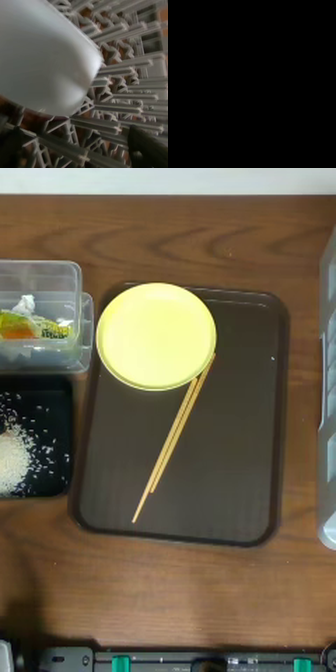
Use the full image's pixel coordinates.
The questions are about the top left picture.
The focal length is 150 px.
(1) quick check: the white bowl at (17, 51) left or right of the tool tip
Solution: Hmm, left.
